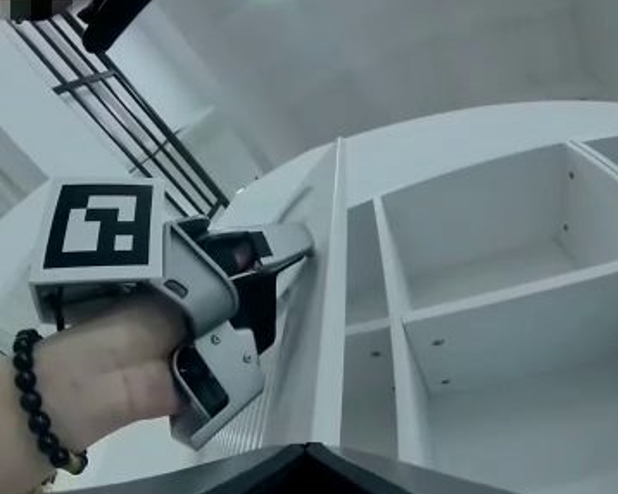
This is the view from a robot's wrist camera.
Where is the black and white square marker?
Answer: It is on the gripper device held by the person's hand.
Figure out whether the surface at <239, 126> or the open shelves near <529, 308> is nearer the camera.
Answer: The open shelves near <529, 308>.
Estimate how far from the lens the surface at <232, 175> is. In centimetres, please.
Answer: 488.0 cm.
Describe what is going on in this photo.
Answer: A hand wearing a dark beaded bracelet holds a grey gripper device against a white cabinet door. To the right of the door are empty white compartments, and dark metal bars can be seen at the upper left.
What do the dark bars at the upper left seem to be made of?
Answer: Dark metal
